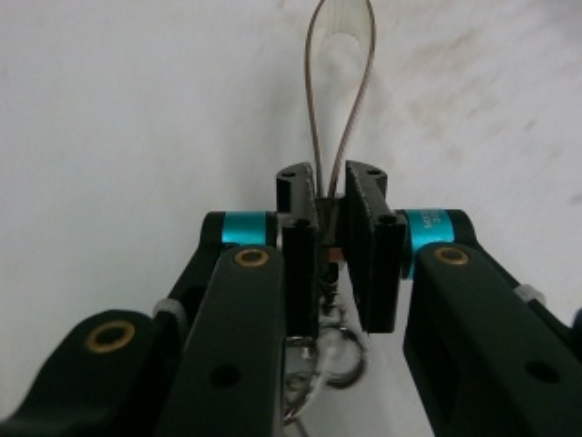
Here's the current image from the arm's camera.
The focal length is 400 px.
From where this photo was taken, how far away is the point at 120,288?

roughly 11.8 cm

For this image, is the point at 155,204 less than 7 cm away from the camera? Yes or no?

no

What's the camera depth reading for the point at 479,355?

roughly 5.3 cm

